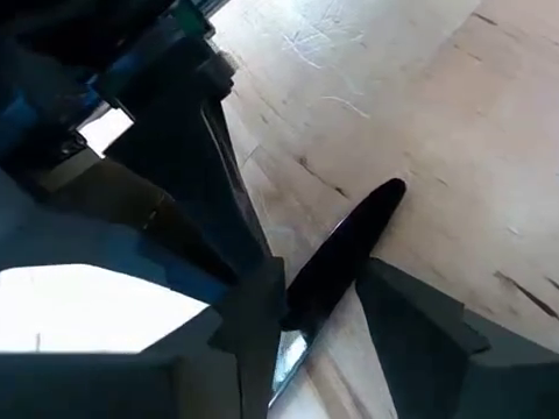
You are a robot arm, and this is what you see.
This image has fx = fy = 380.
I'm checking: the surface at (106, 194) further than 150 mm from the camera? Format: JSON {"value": false}
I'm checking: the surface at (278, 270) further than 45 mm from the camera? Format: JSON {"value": true}
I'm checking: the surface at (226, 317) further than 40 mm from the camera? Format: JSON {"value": true}
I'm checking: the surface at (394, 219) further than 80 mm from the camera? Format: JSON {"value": true}
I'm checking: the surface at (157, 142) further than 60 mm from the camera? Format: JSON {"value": true}
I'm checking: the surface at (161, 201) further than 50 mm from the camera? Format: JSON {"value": true}
